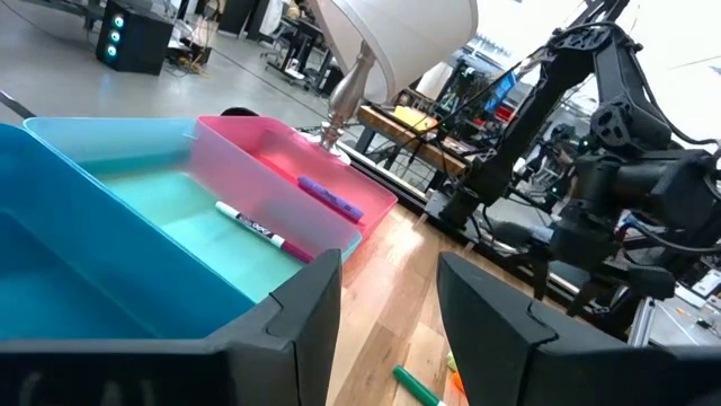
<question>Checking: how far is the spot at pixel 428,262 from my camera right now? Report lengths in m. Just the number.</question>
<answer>0.585</answer>
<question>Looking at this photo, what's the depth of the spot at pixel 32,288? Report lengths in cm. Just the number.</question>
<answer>23.8</answer>
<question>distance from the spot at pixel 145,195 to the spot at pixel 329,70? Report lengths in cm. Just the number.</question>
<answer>475.2</answer>
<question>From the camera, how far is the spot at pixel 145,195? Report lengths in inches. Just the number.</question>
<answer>14.8</answer>
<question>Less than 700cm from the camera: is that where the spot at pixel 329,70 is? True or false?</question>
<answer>True</answer>
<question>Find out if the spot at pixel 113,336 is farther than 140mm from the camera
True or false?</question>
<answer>True</answer>
